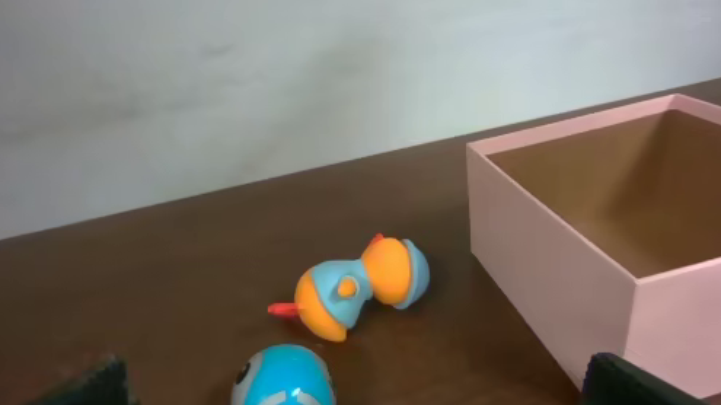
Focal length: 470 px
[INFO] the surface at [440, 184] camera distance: 53.8 cm
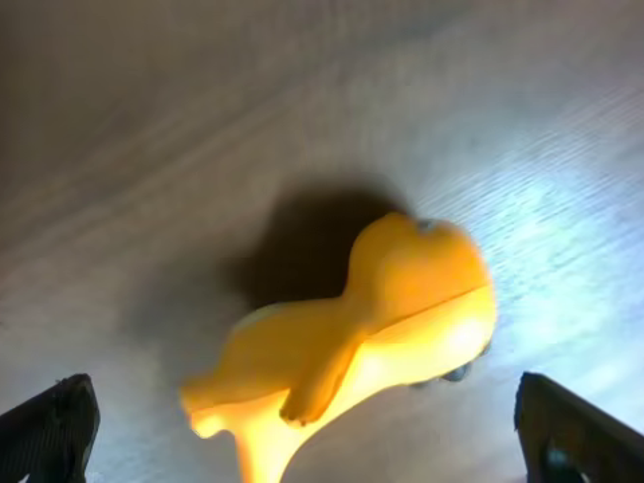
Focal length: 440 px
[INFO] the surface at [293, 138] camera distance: 19.7 cm
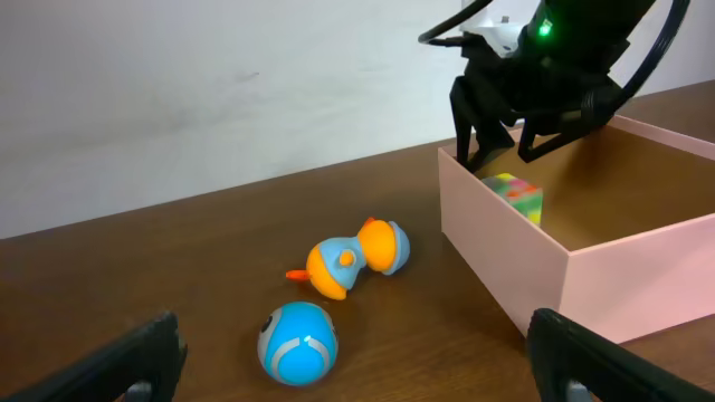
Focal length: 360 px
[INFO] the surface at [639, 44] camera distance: 63.6 cm
